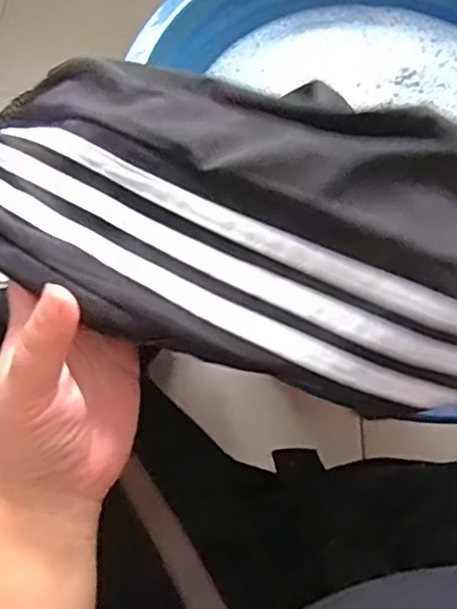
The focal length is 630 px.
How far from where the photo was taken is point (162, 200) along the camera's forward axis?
0.292 metres

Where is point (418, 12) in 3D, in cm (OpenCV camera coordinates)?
(20.8, -31.8, 65.3)

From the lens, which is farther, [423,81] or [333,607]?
[423,81]

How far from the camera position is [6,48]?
1084 millimetres

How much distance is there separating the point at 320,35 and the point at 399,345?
481mm

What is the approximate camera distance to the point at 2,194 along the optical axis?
1.501 feet

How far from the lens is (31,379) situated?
0.831ft

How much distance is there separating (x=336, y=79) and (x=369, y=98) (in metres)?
0.040

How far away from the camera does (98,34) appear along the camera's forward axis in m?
1.120

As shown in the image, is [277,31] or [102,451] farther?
[277,31]

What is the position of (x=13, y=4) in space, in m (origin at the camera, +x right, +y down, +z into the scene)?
(-0.398, -0.553, 1.107)

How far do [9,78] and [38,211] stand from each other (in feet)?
2.382

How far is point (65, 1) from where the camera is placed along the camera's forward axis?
3.611 ft

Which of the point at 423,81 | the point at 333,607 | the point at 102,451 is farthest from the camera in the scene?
the point at 423,81

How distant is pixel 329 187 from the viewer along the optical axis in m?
0.273

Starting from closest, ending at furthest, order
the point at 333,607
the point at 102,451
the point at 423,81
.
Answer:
the point at 333,607
the point at 102,451
the point at 423,81

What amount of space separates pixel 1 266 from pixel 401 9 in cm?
55.7

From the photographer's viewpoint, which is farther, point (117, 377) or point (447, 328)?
point (117, 377)

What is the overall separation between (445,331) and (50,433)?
0.574 feet

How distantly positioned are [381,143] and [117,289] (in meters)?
0.138

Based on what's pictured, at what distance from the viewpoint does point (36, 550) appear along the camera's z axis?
28.5cm

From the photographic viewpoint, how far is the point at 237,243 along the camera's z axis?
28.9 cm

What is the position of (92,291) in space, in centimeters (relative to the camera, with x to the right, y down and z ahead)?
(-6.1, -0.7, 28.5)
